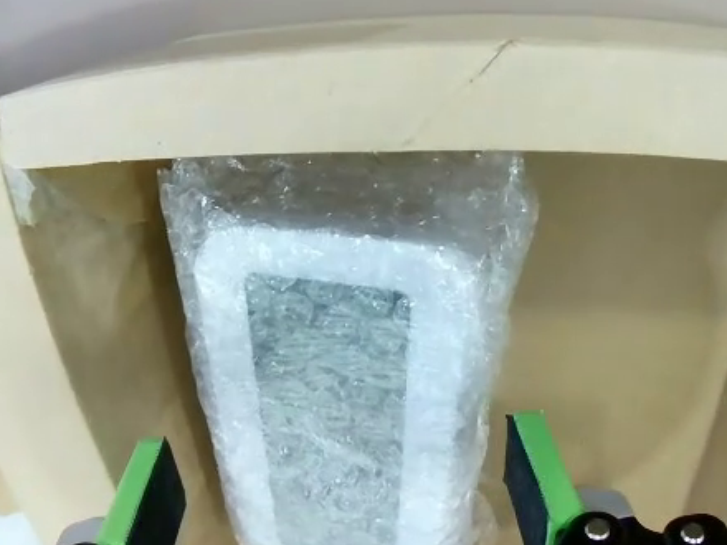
In this image, the depth of pixel 76,5 is roughly 0.176m.
The camera is separated from pixel 605,360 by 0.190m.
The segment joining pixel 76,5 and pixel 684,321 has a length of 0.229m.
Taking depth into account, pixel 605,360 and pixel 205,124 are 0.155m apart.
